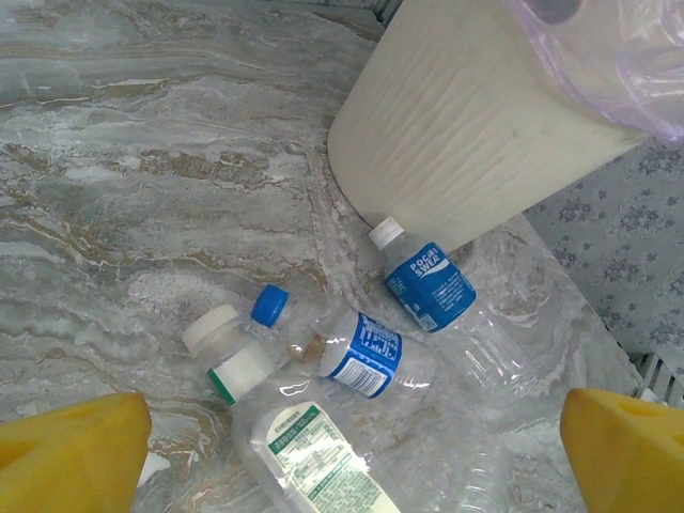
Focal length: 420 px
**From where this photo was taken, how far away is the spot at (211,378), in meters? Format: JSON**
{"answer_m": 0.276}

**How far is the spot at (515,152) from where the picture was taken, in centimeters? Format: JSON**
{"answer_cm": 32.6}

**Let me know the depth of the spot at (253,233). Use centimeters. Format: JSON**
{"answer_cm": 37.6}

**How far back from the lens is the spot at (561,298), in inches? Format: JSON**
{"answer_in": 23.1}

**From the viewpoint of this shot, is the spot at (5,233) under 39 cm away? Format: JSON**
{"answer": true}

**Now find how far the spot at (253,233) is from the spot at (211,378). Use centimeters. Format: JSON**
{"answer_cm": 14.3}

